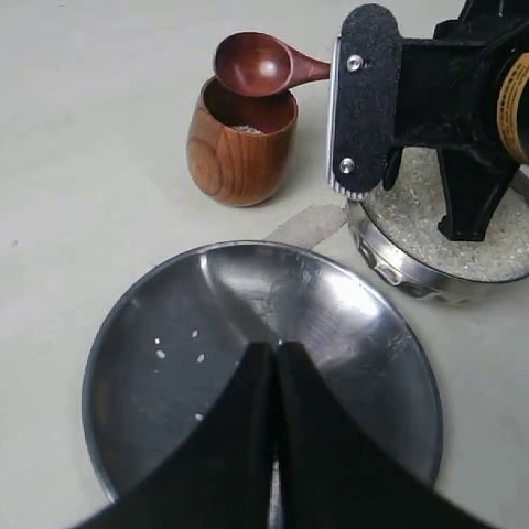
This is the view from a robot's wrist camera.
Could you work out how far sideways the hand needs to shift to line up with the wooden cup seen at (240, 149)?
Left 0.8 inches.
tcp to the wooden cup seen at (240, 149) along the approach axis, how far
9.5 inches.
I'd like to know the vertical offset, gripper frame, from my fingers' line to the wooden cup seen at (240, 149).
Up 0.2 inches.
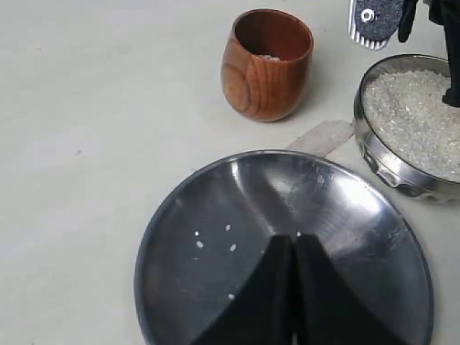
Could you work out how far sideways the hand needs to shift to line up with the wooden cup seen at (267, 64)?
Left 0.7 inches.
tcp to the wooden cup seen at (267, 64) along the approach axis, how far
9.4 inches.
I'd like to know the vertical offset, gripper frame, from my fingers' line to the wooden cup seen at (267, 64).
Up 0.5 inches.
